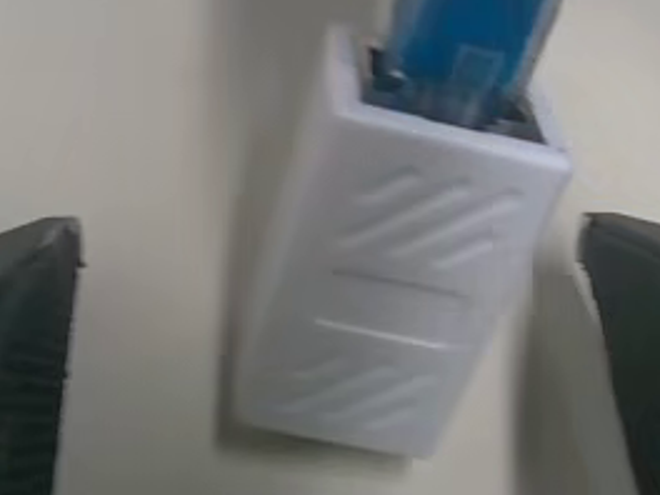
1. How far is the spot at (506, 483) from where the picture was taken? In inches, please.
3.9 inches.
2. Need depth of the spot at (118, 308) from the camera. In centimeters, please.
10.2 centimeters.
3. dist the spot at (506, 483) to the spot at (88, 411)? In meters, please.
0.041 meters.
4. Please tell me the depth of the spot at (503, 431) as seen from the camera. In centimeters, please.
10.2 centimeters.
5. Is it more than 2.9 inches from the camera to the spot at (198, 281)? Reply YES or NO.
YES.
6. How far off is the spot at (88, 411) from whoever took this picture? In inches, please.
3.8 inches.
